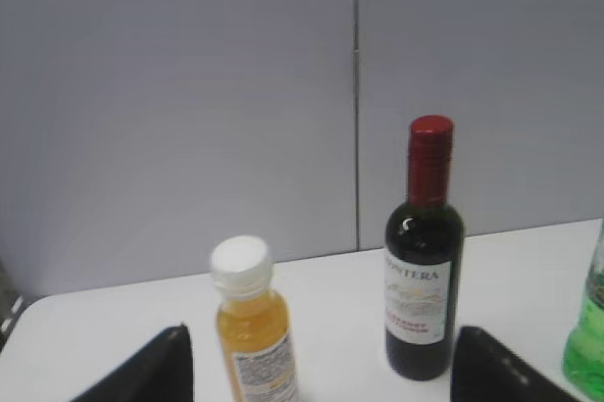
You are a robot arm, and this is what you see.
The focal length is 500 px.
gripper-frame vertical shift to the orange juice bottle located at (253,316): Down 8.3 centimetres.
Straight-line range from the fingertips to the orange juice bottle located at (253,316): 19.0 centimetres.
